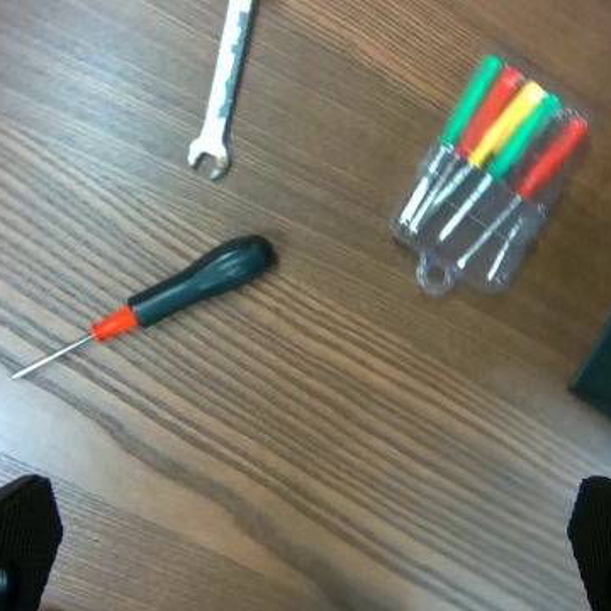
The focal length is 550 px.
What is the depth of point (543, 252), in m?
0.309
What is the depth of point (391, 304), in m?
0.301
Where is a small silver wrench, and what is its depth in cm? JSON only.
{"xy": [211, 143], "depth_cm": 28.2}
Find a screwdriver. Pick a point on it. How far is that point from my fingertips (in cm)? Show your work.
Where the fingertips would meet: at (314, 502), depth ≈ 9.5 cm
Screwdriver: at (235, 263), depth ≈ 27.2 cm
Ahead = object depth - fingertip depth = 27.2 - 9.5 = 17.7 cm
Right of the fingertips ≈ -4.1 cm
Down from the fingertips ≈ -5.5 cm
Straight-line distance = sqrt(ahead^2 + right^2 + down^2) = sqrt(17.7^2 + (-4.1)^2 + (-5.5)^2) = 19.0 cm
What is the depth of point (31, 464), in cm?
28.7
